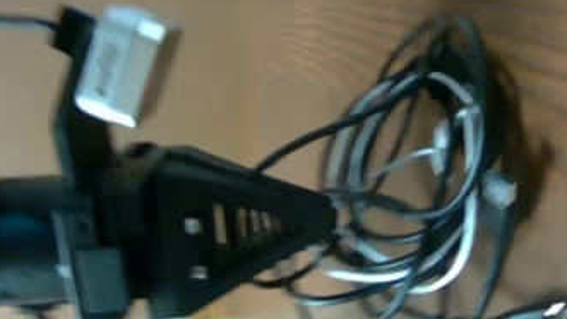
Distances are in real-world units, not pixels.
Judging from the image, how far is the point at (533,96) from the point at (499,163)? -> around 37 mm
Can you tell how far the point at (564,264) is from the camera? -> around 196 mm
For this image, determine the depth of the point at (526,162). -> around 220 mm
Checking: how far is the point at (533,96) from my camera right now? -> around 214 mm
